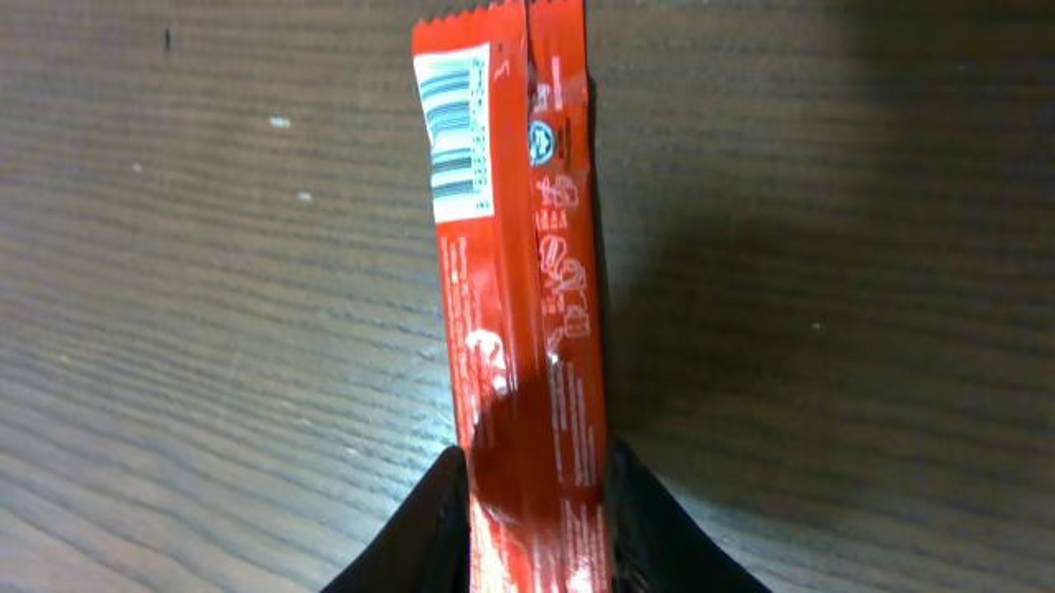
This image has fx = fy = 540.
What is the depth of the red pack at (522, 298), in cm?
9.9
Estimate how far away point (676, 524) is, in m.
0.065
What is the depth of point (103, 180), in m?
0.136
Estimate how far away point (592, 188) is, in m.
0.101
